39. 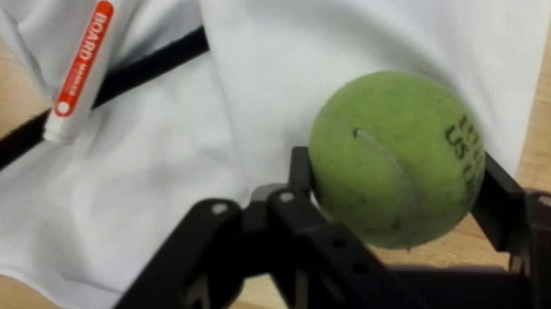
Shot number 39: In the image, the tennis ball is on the right.
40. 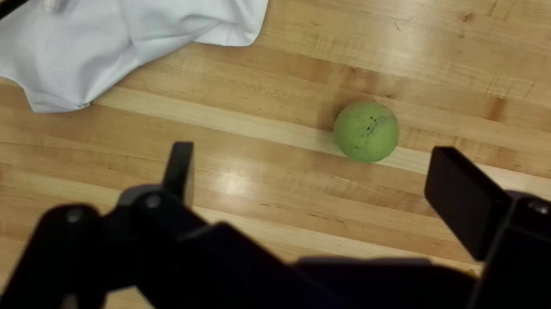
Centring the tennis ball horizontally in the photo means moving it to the left.
